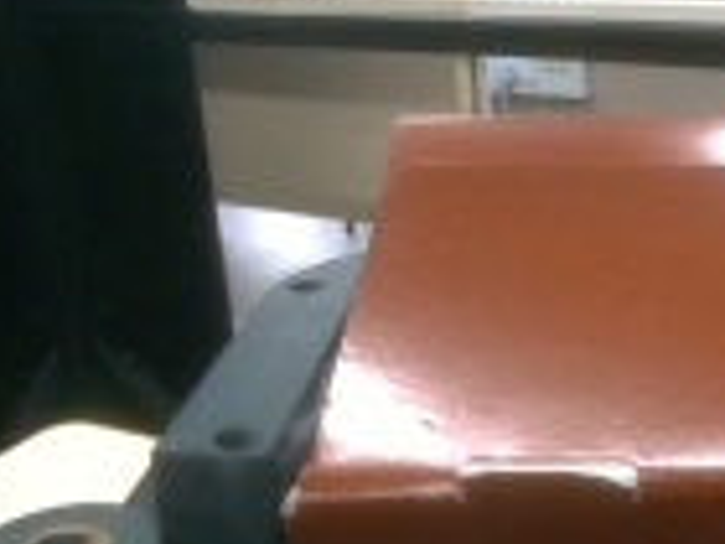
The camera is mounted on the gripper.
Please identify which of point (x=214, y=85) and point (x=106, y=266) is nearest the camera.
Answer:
Point (x=106, y=266)
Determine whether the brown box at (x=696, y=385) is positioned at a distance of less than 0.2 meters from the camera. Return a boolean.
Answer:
True
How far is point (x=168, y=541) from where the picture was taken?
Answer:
Approximately 0.07 meters
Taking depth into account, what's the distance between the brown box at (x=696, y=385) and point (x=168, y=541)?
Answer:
Approximately 0.04 meters
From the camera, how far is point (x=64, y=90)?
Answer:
Approximately 1.62 meters
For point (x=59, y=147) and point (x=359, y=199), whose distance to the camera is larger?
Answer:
Point (x=359, y=199)
